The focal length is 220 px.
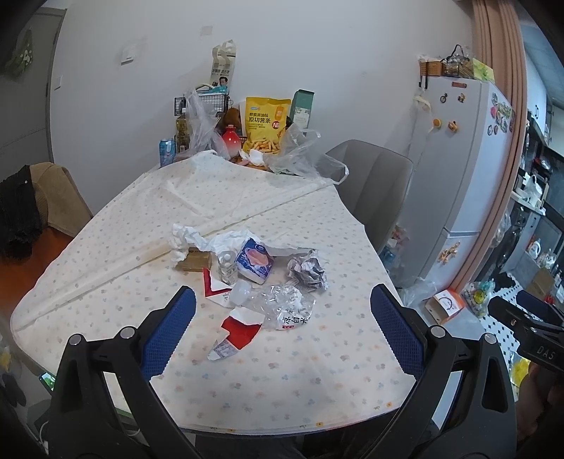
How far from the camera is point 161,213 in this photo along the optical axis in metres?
0.459

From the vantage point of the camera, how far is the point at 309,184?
0.663 metres

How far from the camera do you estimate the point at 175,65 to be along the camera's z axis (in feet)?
2.702

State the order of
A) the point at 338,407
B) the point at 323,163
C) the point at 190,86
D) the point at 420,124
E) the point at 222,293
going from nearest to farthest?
the point at 338,407 < the point at 222,293 < the point at 323,163 < the point at 190,86 < the point at 420,124

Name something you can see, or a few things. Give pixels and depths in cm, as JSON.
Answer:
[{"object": "tablecloth", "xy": [246, 370], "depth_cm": 20.3}]

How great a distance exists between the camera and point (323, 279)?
315 millimetres

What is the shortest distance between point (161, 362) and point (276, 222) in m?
0.429

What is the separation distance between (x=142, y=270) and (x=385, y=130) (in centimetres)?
138.2

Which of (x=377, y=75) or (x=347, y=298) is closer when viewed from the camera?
(x=347, y=298)

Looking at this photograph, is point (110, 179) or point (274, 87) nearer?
point (274, 87)

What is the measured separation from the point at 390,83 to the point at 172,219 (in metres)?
1.342

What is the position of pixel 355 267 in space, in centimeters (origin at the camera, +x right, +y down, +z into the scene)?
(13.7, 7.6, 38.3)

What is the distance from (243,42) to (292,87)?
37.6 centimetres

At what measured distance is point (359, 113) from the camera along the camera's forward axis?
1.082 meters

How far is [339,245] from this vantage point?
0.435m

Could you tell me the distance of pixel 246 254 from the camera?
1.084ft

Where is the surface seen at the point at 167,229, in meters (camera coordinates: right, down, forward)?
(-0.235, 0.007, 0.403)

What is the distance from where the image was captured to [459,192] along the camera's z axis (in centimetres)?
82.9
